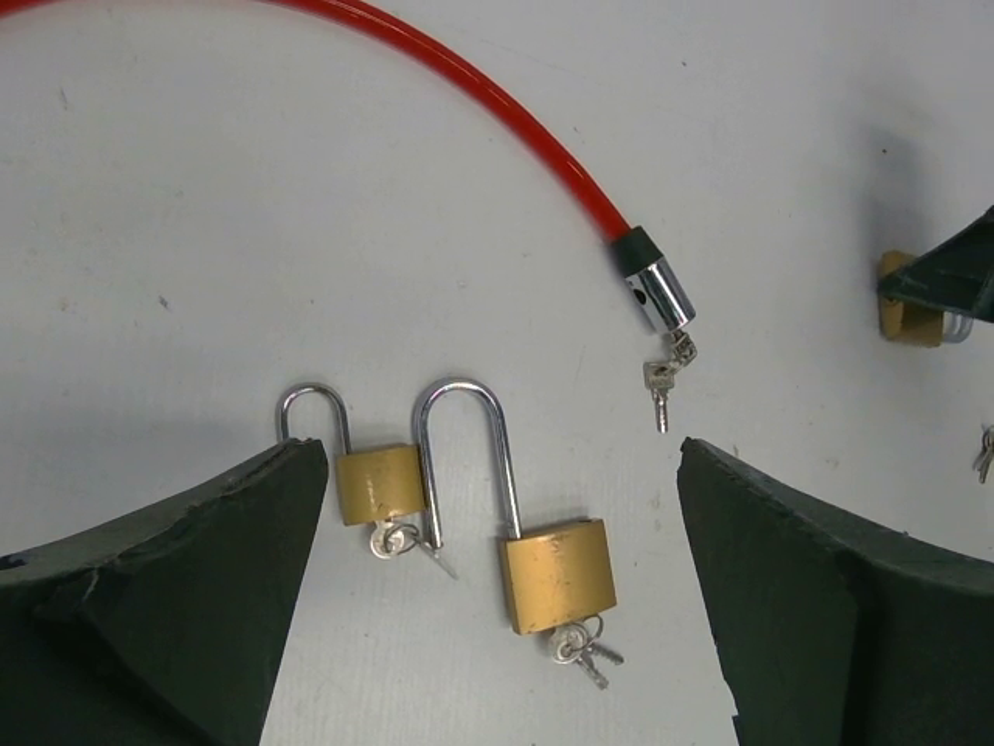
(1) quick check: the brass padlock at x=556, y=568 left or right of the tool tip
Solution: Right for the brass padlock at x=556, y=568.
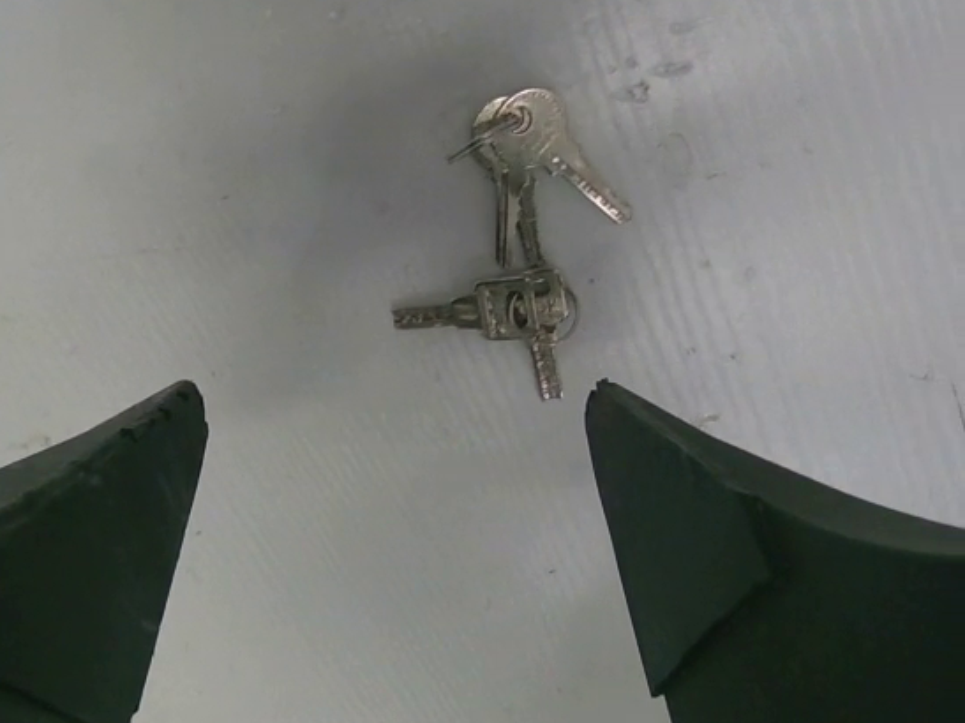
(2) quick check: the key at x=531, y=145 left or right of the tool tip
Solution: Right for the key at x=531, y=145.
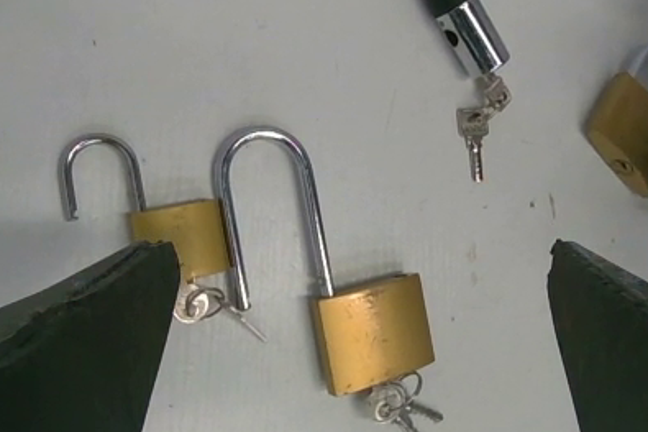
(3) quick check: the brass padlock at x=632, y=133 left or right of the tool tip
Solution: Right for the brass padlock at x=632, y=133.
